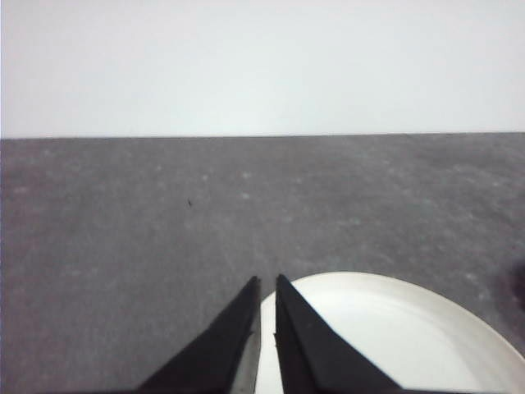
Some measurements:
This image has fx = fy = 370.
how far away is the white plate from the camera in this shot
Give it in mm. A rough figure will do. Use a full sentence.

The image puts the white plate at a depth of 298 millimetres.

